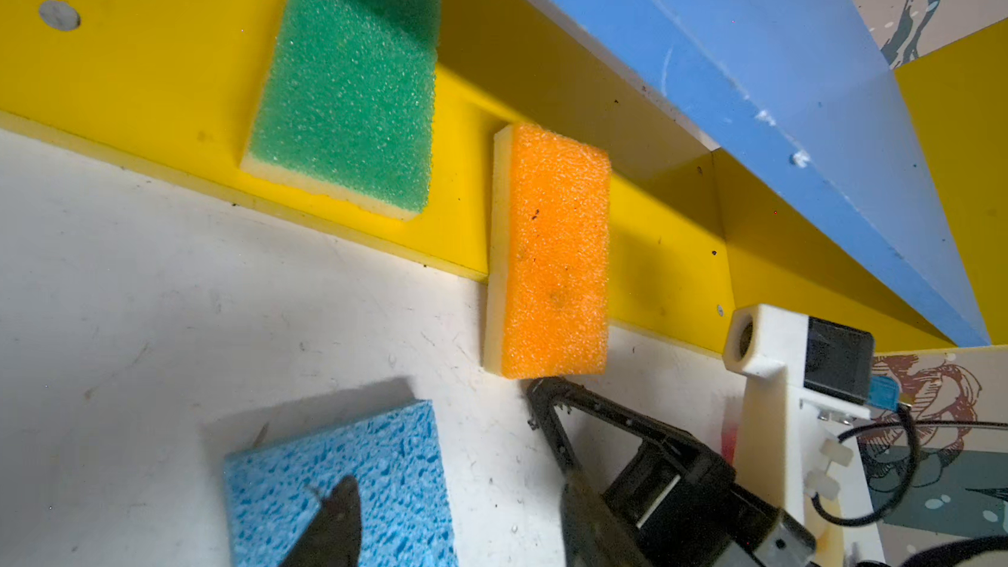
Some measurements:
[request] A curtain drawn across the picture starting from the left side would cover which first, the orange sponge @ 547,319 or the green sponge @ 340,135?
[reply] the green sponge
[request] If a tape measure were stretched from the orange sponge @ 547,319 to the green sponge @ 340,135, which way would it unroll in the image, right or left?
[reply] left
